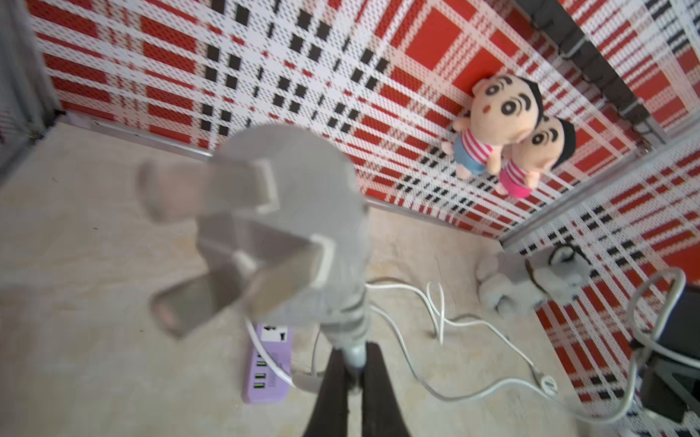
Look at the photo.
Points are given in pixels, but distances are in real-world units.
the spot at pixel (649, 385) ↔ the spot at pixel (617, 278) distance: 48.3 cm.
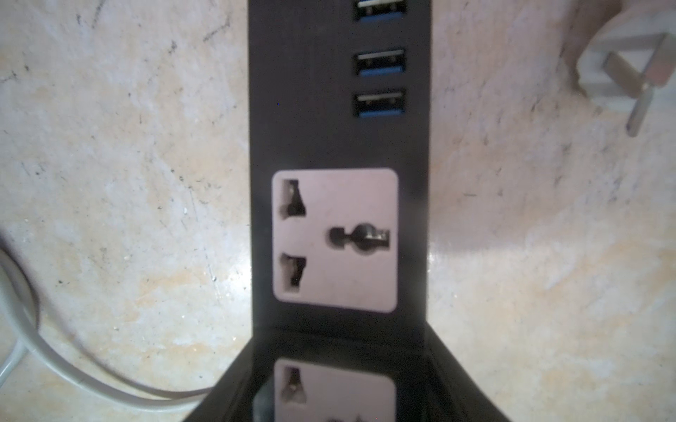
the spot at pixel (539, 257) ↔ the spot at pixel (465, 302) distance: 4.2 cm.
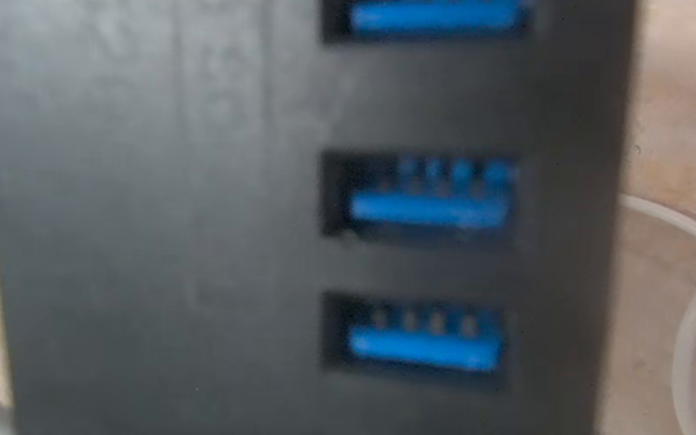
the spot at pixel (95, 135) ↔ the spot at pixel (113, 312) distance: 1.5 cm.
